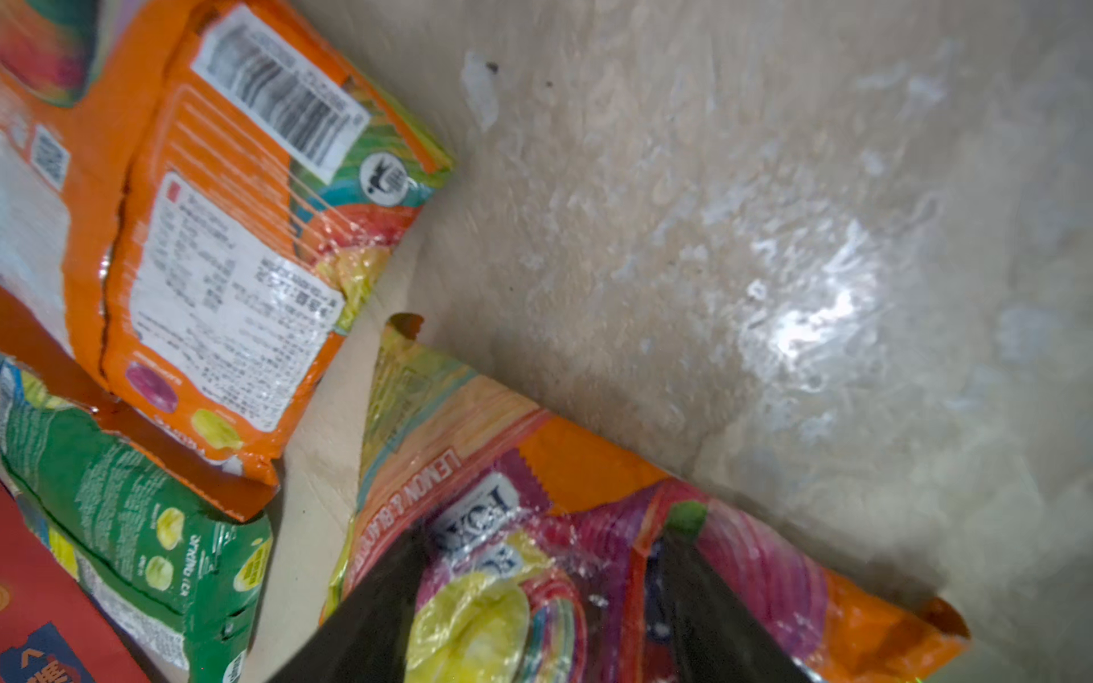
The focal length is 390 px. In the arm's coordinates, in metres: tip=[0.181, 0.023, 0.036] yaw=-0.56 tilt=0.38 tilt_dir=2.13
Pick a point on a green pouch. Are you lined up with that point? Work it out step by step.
Green pouch: at (168, 565)
Spot straight below the gripper: (536, 556)
Error right in the picture ≈ -0.148 m
Error up in the picture ≈ -0.046 m
Picture right, in the arm's axes = (cos(yaw), sin(yaw)) = (cos(-0.56), sin(-0.56)) = (0.847, -0.531)
Picture up, in the arm's axes = (-sin(yaw), cos(yaw)) = (0.531, 0.847)
Move = error right × picture right + error up × picture up = -0.148 × (0.847, -0.531) + (-0.046) × (0.531, 0.847) = (-0.150, 0.040) m
Goal = tip + move = (0.181, 0.023) + (-0.150, 0.040) = (0.031, 0.063) m
Length of the move = √((-0.150)² + 0.040²) = 0.155 m
Lined up (within 0.02 m)? 0.155 ≥ 0.02, so no
